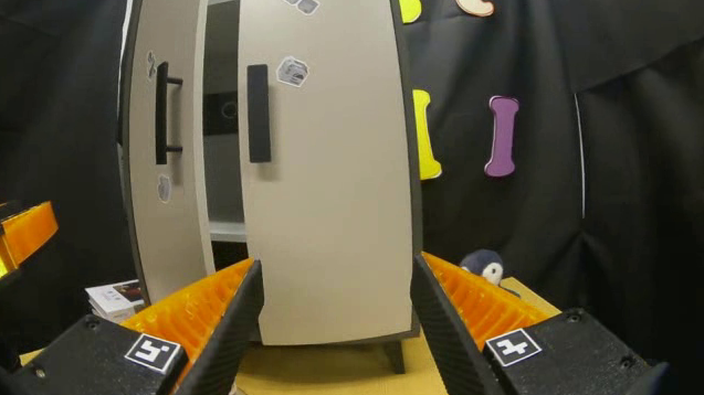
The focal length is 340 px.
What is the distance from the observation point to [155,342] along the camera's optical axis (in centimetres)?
7.4

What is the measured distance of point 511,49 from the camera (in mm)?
985

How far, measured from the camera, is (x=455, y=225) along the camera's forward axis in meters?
1.117

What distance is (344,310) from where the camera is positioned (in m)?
0.425

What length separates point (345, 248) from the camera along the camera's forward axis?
0.423m

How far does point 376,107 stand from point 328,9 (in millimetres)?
168

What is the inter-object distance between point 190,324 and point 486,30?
1.256m

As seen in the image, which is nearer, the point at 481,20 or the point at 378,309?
the point at 378,309

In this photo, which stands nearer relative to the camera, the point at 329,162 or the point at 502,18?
the point at 329,162

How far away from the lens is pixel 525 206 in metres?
1.092

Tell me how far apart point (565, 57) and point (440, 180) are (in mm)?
750

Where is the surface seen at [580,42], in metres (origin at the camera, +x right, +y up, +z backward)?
(0.867, 0.582, -0.854)

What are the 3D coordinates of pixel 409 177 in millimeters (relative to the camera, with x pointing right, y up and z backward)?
(74, 29, -429)

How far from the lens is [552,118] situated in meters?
1.018

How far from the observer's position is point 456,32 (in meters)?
0.987

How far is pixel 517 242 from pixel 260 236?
103.1 centimetres

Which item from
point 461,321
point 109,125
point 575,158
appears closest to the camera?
point 461,321

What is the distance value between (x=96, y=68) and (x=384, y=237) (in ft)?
2.953

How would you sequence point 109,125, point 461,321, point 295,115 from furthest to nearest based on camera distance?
point 109,125, point 295,115, point 461,321

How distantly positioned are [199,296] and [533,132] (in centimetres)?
119.6

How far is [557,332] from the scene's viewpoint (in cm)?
7.7

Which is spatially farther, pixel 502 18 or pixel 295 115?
pixel 502 18

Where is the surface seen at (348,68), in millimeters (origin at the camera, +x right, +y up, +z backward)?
(-2, 184, -397)
